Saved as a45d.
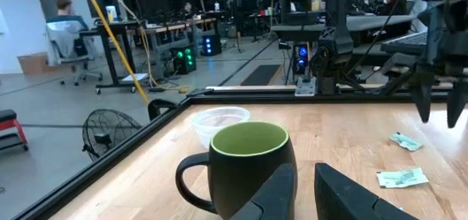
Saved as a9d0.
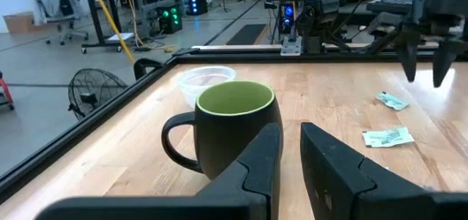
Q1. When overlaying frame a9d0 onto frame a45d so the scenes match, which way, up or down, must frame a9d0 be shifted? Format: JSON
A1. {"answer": "down"}

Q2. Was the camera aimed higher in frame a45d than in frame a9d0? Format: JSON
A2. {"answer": "yes"}

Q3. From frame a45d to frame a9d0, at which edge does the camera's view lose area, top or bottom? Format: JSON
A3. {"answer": "top"}

